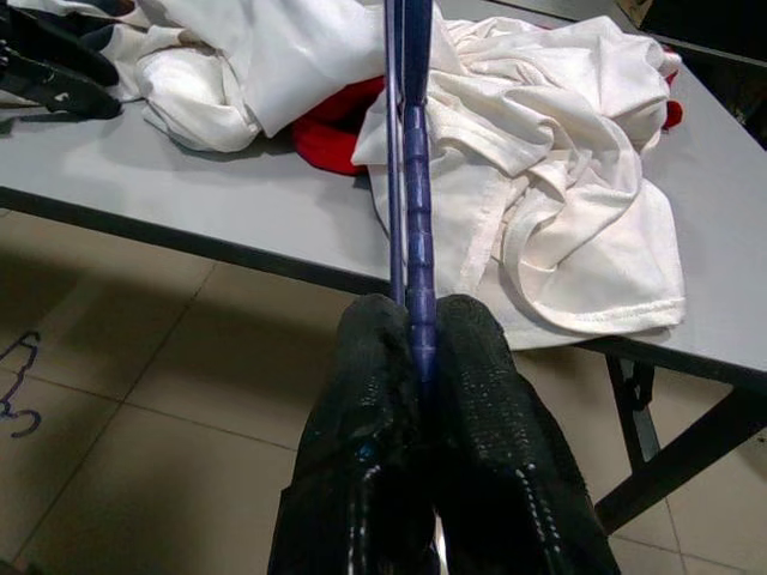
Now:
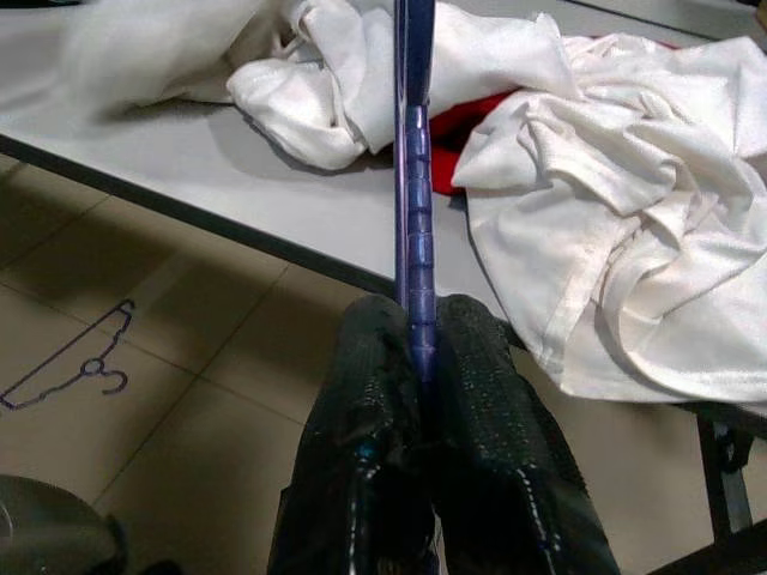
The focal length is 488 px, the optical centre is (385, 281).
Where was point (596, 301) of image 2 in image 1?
[497, 258]
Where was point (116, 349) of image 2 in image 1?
[23, 387]
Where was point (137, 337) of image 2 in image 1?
[46, 370]
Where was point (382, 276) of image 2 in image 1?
[293, 258]
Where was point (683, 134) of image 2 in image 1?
[556, 97]
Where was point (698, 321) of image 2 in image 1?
[587, 266]
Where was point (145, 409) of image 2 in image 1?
[65, 445]
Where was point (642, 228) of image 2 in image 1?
[531, 186]
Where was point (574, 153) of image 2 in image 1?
[462, 122]
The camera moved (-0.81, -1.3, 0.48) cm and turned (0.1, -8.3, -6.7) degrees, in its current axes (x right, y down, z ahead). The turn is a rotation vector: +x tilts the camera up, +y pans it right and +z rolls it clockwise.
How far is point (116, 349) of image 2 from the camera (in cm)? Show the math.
Match in image 1: (23, 387)
Lens distortion: small
Corrected for the turn = (23, 387) rotated by (-0.1, 8.3, 6.7) degrees = (114, 343)
Shift in y = 343 − 349 = -6 px, too small to triangulate
Depth ≈ 103.1 cm
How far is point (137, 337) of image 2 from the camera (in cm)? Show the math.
Match in image 1: (46, 370)
Lens distortion: small
Corrected for the turn = (46, 370) rotated by (-0.1, 8.3, 6.7) degrees = (135, 330)
Shift in y = 330 − 337 = -7 px, too small to triangulate
Depth ≈ 105.8 cm
